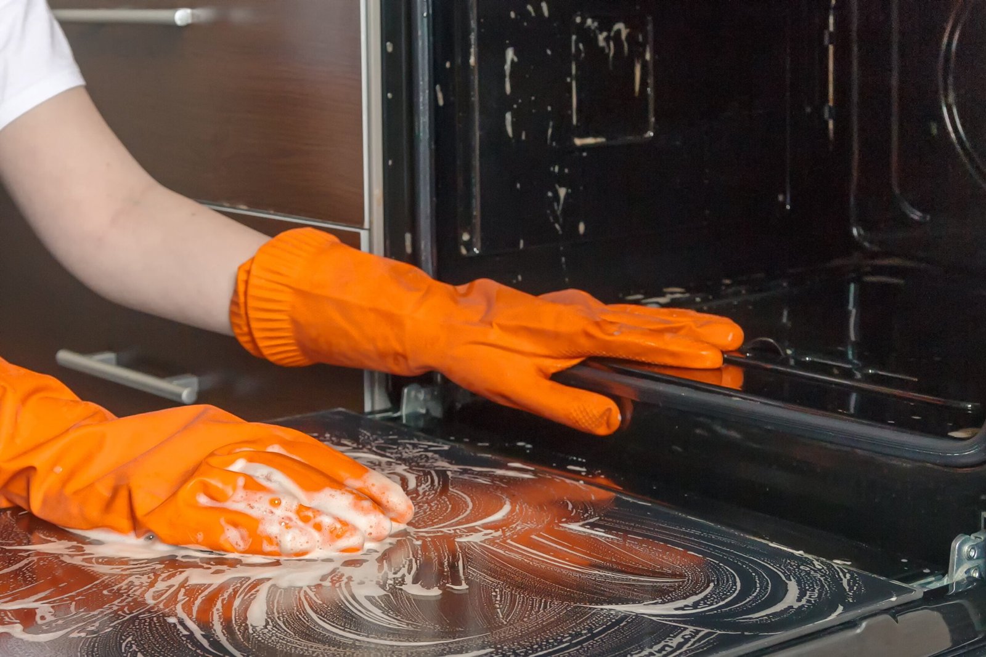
**Question:** Can you tell how far the chrome drawer handle seen at column 133, row 15 is from the camera, in centimetres?
**Answer:** 126.5 cm

**Question:** Taking 50 cm as the threshold, is the orange rubber glove seen at column 455, row 327 beyond it from the camera? (yes/no)
**Answer:** yes

**Question:** what is distance of the point at column 294, row 292 to the camera
Measure in centimetres.
**Answer:** 107.5 cm

**Question:** Using depth, how far is the orange rubber glove seen at column 455, row 327 from the chrome drawer handle seen at column 133, row 15, in centimetres?
**Answer:** 39.8 cm

**Question:** I want to know how far the point at column 406, row 363 is from the camera. Measure in centimetres.
**Answer:** 107.6 cm

**Question:** What distance separates the point at column 341, row 154 from the camera, in centimetres?
**Answer:** 115.5 cm

